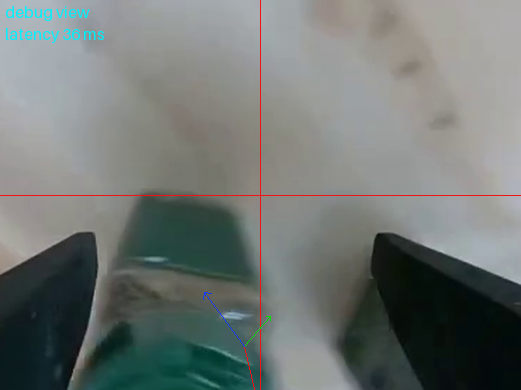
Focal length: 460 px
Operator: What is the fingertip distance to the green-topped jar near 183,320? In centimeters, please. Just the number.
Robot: 2.1
